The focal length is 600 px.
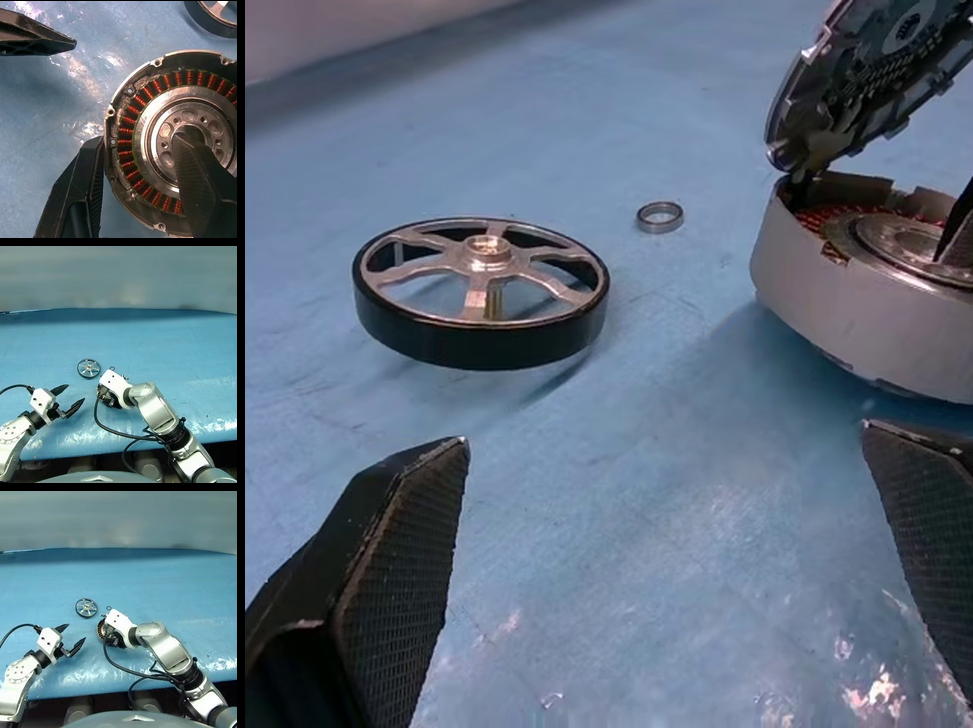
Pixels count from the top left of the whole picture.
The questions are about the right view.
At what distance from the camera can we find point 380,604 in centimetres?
6.8

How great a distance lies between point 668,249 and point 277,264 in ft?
0.54

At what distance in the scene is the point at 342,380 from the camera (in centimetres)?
19.7

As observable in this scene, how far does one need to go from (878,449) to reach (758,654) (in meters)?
0.05

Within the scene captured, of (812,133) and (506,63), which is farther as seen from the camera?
(506,63)

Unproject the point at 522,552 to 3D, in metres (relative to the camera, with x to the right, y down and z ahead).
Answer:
(-0.021, 0.046, 0.145)

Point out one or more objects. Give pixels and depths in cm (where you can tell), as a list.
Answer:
- lid (887, 69): 14.4 cm
- tiny thin ring (658, 217)

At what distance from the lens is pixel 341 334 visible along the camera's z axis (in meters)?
0.21

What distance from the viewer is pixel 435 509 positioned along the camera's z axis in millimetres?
89

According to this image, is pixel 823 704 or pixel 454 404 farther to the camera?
pixel 454 404

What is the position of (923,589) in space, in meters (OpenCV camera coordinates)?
(0.046, 0.033, 0.086)

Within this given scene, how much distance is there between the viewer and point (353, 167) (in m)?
0.31

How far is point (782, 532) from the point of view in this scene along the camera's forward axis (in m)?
0.14

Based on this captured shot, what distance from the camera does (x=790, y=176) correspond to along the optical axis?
0.17m

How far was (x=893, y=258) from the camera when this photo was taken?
0.495ft

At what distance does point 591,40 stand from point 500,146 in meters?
0.17

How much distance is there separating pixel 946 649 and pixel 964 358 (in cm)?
8.1

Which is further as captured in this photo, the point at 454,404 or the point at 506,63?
the point at 506,63
